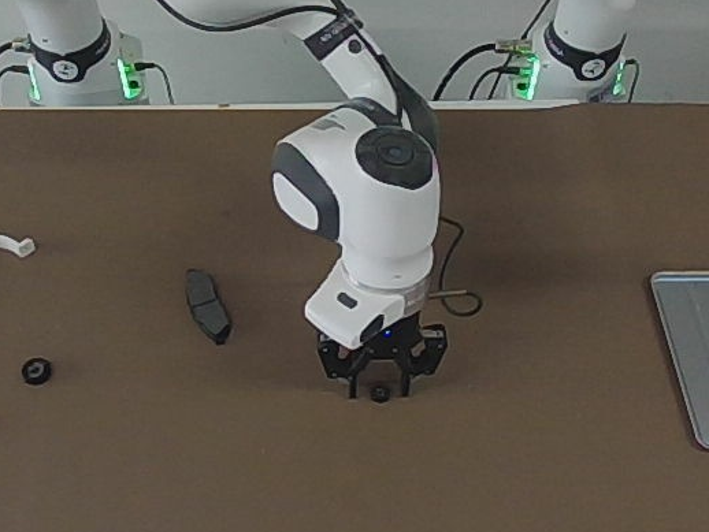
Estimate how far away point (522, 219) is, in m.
1.133
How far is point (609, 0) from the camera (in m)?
1.215
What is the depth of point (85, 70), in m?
1.294
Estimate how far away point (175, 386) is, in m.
0.973
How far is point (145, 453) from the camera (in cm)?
92.4
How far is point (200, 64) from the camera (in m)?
1.961
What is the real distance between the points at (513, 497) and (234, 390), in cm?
33.3
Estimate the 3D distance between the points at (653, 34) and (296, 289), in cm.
132.1
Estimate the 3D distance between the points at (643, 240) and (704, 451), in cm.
29.6
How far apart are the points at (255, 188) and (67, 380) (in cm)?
36.4
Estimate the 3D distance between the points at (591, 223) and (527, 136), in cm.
17.7
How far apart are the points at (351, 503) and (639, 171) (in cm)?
63.0
